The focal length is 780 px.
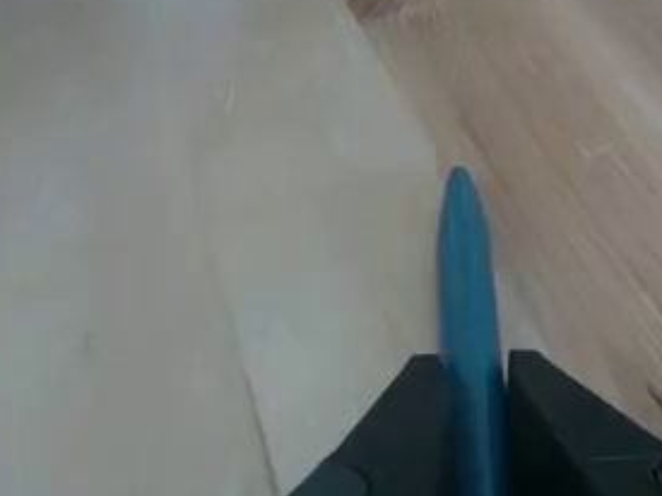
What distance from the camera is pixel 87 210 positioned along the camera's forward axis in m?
0.149

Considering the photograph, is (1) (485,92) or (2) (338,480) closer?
(2) (338,480)

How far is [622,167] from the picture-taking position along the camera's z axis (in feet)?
0.431

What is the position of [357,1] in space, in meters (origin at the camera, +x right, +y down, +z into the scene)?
(0.006, -0.056, 0.179)

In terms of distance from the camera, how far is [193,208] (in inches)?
5.69

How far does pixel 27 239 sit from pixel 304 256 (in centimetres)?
5.3

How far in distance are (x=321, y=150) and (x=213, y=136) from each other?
0.077 feet

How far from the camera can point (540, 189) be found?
13.2 centimetres

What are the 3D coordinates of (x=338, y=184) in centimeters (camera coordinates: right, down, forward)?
(0.2, -1.1, 14.1)

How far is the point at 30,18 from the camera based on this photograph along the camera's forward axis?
0.200 meters

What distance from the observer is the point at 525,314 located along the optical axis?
4.57 inches

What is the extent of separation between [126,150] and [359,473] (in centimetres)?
10.6

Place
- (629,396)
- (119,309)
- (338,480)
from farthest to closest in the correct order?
(119,309)
(629,396)
(338,480)

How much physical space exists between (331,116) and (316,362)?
5.6cm

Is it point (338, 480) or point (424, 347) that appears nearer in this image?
point (338, 480)

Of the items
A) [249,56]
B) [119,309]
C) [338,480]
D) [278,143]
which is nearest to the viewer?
[338,480]

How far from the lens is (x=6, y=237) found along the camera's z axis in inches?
5.84

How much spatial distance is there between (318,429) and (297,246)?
0.035 metres

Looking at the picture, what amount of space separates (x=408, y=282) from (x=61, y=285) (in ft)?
0.196

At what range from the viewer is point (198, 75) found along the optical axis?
17.1 cm

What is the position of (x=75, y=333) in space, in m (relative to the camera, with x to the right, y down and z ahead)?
(-0.041, 0.014, 0.131)

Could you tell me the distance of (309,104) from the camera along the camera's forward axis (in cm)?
15.8

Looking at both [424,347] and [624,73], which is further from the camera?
[624,73]
